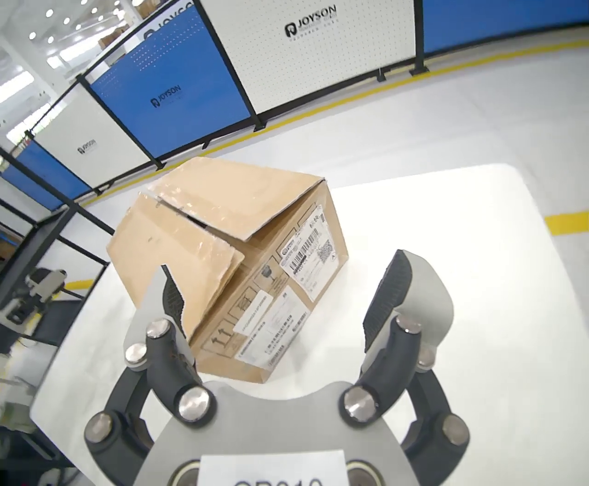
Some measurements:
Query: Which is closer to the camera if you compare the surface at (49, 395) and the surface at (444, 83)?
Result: the surface at (49, 395)
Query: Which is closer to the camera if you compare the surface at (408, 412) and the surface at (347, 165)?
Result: the surface at (408, 412)
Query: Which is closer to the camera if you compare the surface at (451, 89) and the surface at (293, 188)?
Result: the surface at (293, 188)
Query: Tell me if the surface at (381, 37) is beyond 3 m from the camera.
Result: no
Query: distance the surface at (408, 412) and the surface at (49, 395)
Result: 0.73 m
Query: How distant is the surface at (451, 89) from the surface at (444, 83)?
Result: 0.12 m
